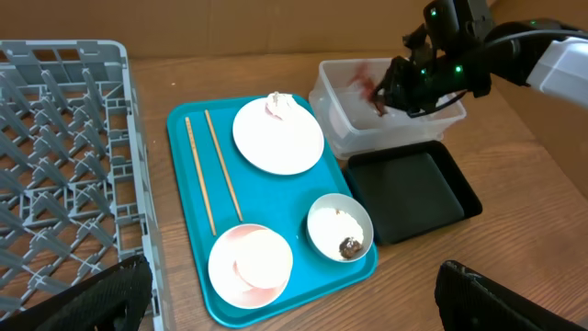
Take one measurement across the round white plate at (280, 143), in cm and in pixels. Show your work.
Physical span ≈ 18.6 cm
Opposite edges: (232, 128), (323, 146)
Apparent span = sqrt((323 - 232)^2 + (146 - 128)^2) = 93 px
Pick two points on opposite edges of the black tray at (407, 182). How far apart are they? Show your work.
Physical span ≈ 18.7 cm
Opposite edges: (398, 147), (427, 231)
Apparent span = sqrt((427 - 398)^2 + (231 - 147)^2) = 89 px
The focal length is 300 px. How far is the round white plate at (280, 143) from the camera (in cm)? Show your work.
Depth = focal length * physical span / apparent span = 300 * 18.6 / 93 = 60.0 cm
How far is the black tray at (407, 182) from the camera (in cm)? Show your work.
Depth = focal length * physical span / apparent span = 300 * 18.7 / 89 = 63.0 cm
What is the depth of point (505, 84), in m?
0.921
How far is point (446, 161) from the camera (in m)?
0.675
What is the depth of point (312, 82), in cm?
73.1
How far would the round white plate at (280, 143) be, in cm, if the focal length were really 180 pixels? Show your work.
Depth = focal length * physical span / apparent span = 180 * 18.6 / 93 = 36.0 cm
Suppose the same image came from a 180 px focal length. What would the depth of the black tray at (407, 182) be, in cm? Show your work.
Depth = focal length * physical span / apparent span = 180 * 18.7 / 89 = 37.8 cm
